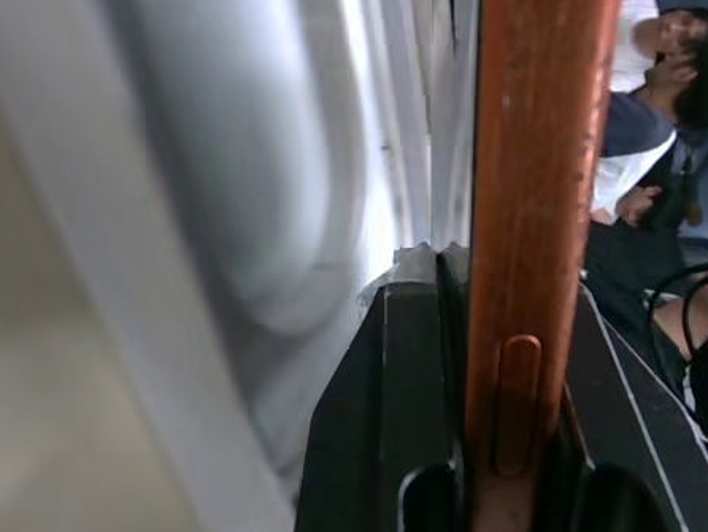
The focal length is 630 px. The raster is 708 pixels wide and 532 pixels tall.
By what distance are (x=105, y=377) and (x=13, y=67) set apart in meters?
0.053

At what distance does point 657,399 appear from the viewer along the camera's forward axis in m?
0.065

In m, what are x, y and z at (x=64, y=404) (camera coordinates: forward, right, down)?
(0.106, -0.047, 0.022)

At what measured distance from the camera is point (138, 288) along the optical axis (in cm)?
11.5

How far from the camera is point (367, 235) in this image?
198 millimetres

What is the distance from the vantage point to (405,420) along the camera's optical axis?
63 mm

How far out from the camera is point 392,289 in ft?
0.263

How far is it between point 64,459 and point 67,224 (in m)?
0.039

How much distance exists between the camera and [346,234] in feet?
0.611

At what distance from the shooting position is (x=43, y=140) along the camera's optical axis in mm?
94

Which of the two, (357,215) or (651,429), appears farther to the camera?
(357,215)

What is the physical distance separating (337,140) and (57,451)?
0.103 metres

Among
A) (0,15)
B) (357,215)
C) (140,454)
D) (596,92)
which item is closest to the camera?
(596,92)

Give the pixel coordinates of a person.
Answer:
(654, 80)

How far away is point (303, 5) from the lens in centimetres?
15.1

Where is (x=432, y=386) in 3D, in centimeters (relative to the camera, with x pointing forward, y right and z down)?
(6.6, 0.8, 1.3)

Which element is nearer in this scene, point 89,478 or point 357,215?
point 89,478

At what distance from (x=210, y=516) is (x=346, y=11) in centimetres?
13.0
